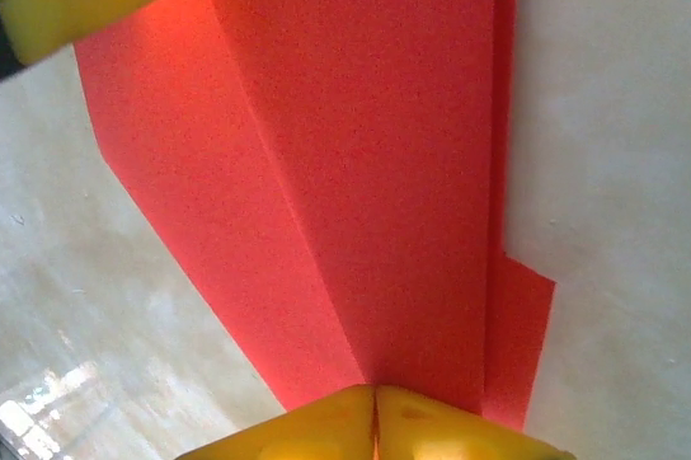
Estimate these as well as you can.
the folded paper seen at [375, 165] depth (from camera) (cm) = 7.5
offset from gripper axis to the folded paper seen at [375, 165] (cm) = left: 0.1, up: 4.7
